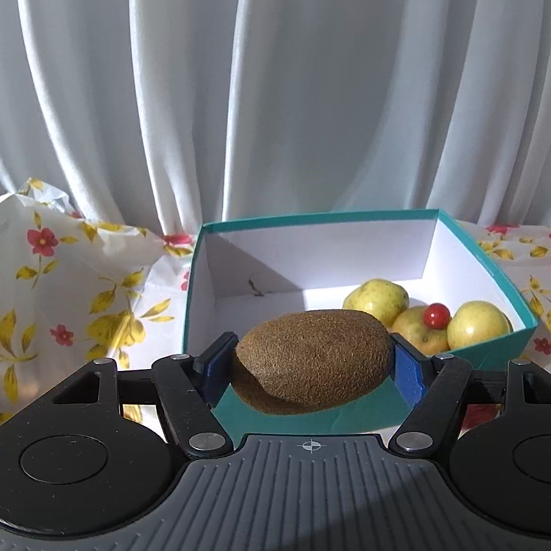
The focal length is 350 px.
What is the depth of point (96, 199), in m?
0.46
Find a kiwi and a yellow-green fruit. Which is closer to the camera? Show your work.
Kiwi: at (308, 360), depth ≈ 11.9 cm
Yellow-green fruit: at (477, 320), depth ≈ 27.2 cm
Depths: 11.9 < 27.2
Closer: kiwi
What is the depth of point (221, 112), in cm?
43.7
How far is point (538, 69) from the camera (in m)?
0.43
